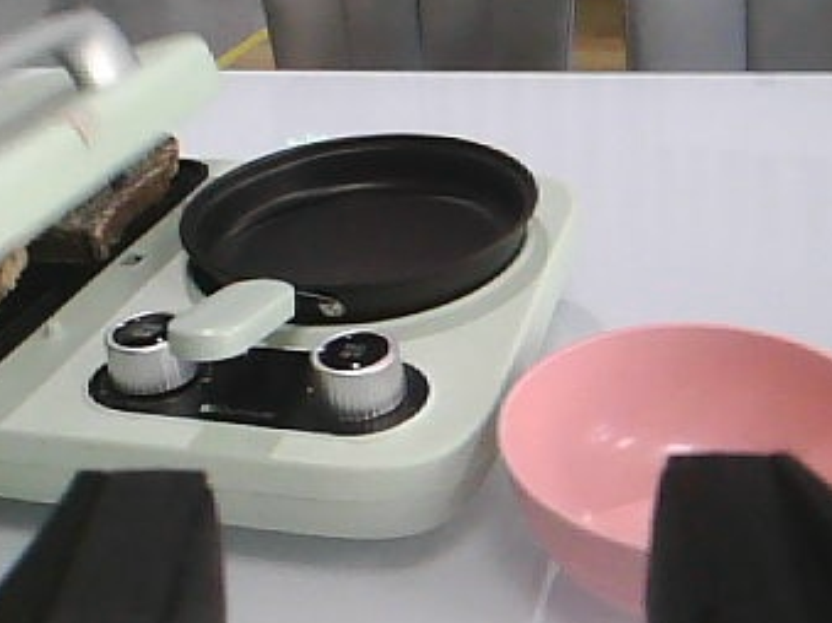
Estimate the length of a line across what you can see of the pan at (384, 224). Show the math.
True size ≈ 15.7 cm
Opposite edges: (183, 239), (528, 218)
Size in the image = √((528 - 183)² + (239 - 218)²) = 346 px
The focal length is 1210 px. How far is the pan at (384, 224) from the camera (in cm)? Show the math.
Distance = focal length × true size / size in the image = 1210 × 15.7 / 346 = 54.9 cm
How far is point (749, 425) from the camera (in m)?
0.450
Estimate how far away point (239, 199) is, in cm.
59.4
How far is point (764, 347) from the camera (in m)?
0.453
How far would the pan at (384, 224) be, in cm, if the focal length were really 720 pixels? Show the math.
Distance = focal length × true size / size in the image = 720 × 15.7 / 346 = 32.7 cm
